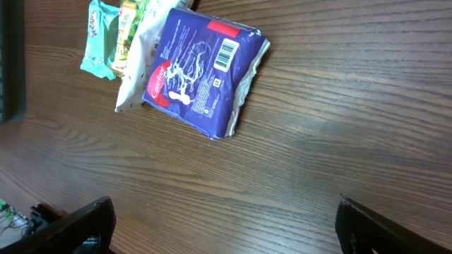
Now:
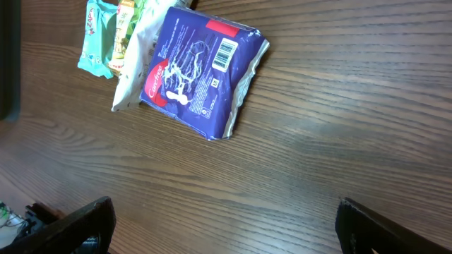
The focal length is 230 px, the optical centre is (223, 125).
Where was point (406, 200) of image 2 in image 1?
[407, 196]
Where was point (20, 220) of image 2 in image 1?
[24, 221]
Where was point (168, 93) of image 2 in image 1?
[170, 93]
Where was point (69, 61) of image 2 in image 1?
[72, 62]
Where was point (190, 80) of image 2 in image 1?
[192, 80]
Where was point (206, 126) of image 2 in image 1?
[209, 125]
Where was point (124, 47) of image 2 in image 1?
[127, 49]
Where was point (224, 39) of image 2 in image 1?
[225, 40]
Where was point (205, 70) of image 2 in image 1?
[207, 70]
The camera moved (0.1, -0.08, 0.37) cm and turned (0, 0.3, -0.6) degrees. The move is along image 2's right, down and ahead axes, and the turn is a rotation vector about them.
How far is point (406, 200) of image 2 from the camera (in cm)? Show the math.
Same point in image 1: (407, 196)
Lens distortion: small
Corrected for the turn = (407, 196) rotated by (0, -0.3, 0.6) degrees = (404, 198)
Disparity in x = 404 − 406 = -2 px, too small to triangulate
Estimated depth ≈ 22.2 cm
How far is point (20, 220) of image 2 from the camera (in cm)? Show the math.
Same point in image 1: (24, 221)
Lens distortion: small
Corrected for the turn = (24, 221) rotated by (0, -0.3, 0.6) degrees = (21, 219)
Disparity in x = 21 − 20 = 1 px, too small to triangulate
Estimated depth ≈ 56.8 cm
